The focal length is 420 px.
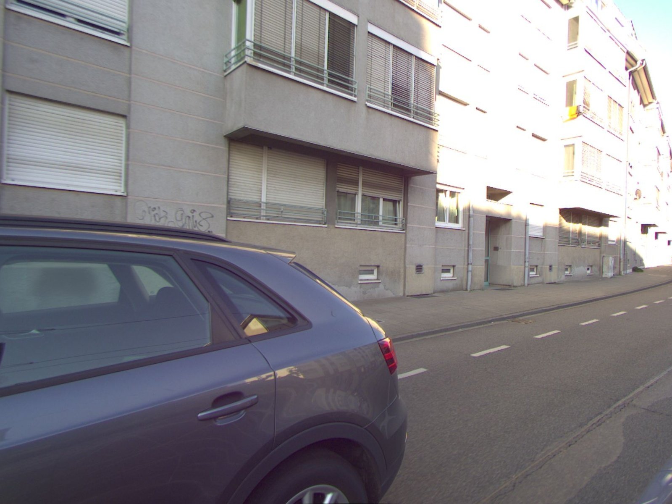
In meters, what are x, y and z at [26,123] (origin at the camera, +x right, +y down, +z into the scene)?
(-4.67, -1.87, 6.46)

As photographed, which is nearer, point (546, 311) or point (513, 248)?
point (546, 311)

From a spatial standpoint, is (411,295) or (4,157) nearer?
(4,157)

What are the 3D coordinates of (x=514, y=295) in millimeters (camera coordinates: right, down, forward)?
(5388, 1241, 12371)

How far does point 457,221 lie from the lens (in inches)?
533

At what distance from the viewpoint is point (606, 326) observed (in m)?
7.88

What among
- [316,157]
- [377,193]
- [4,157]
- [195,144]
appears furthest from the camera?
[377,193]

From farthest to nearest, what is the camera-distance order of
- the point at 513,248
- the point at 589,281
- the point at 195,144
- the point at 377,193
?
the point at 589,281 > the point at 513,248 > the point at 377,193 > the point at 195,144

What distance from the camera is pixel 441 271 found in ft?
42.0

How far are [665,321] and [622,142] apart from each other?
15.7 m

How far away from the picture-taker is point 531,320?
8.61m

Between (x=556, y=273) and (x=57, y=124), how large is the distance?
1812cm

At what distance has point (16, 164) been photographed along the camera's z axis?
6404 mm

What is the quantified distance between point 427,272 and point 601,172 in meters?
12.2

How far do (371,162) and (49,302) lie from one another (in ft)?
31.1

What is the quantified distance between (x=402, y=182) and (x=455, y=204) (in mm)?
3019

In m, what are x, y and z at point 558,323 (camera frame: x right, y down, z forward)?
(4.51, 1.40, 8.29)

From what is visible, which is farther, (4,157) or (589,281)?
(589,281)

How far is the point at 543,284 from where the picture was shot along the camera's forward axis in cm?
1601

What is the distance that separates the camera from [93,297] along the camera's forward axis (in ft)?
6.75

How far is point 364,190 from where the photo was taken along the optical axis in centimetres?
1080

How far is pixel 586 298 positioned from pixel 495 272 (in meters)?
4.07

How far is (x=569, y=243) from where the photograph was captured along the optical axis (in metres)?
18.8
